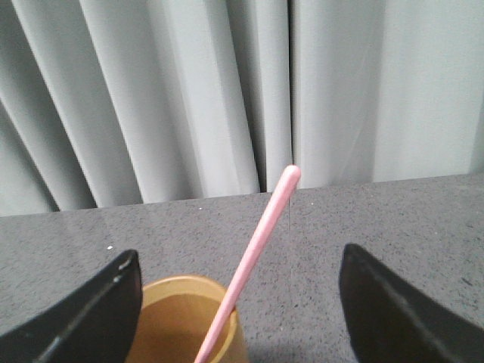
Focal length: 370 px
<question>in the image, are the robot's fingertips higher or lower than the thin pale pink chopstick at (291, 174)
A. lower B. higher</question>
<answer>A.</answer>
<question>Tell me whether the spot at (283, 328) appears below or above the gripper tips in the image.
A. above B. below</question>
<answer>B.</answer>
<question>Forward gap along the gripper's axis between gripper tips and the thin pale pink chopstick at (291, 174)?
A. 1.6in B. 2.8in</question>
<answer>B.</answer>
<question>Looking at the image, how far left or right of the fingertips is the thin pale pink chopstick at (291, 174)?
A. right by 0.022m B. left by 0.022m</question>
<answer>A.</answer>
